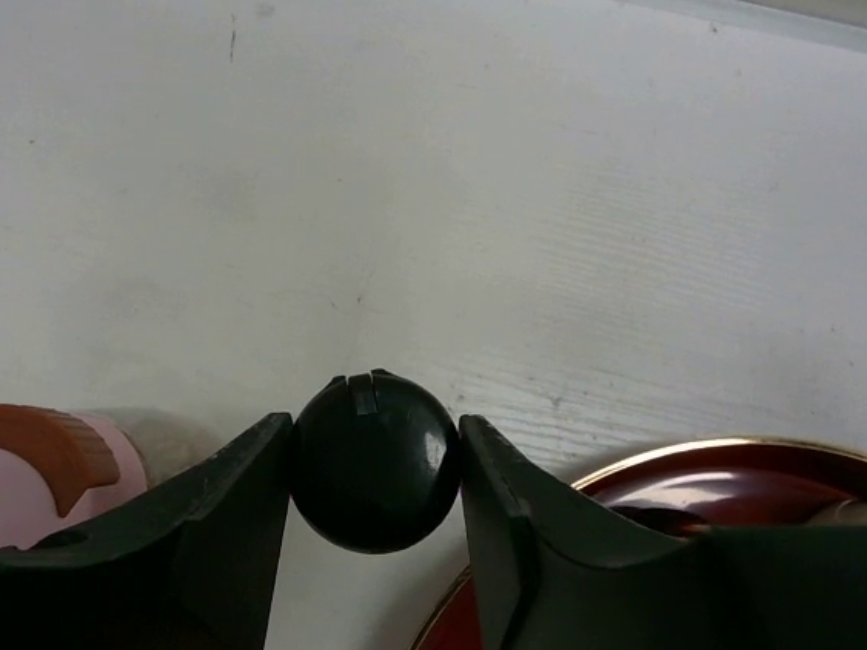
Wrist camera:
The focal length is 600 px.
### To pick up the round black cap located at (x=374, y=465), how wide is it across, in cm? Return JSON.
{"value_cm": 3.8}

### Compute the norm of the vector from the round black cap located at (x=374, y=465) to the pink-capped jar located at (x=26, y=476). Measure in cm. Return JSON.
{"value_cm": 7.6}

